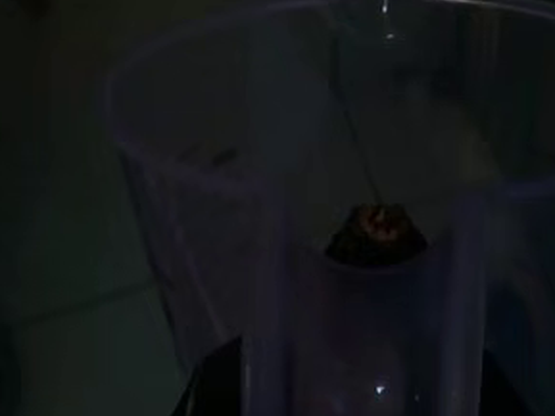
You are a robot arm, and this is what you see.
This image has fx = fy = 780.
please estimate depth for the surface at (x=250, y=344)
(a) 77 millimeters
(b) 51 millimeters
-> (a)
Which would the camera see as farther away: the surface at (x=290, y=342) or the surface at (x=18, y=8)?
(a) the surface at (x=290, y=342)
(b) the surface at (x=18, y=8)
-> (b)
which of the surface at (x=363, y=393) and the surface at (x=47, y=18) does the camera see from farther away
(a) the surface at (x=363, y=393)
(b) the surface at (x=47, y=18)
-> (b)
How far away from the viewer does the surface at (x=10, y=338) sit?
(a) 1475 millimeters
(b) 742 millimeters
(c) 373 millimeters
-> (b)
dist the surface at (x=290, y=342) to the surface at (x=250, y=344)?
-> 4 millimeters
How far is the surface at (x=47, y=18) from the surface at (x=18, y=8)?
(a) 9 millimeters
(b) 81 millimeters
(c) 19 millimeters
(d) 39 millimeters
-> (d)
